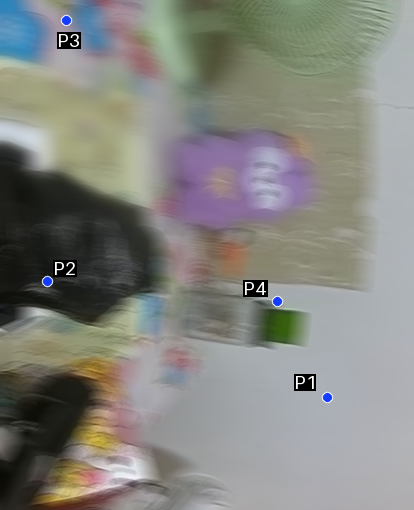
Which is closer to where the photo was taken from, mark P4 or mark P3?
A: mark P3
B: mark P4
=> A
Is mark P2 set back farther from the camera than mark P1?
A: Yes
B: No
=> B
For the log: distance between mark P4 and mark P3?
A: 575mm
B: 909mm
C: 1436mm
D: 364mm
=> A
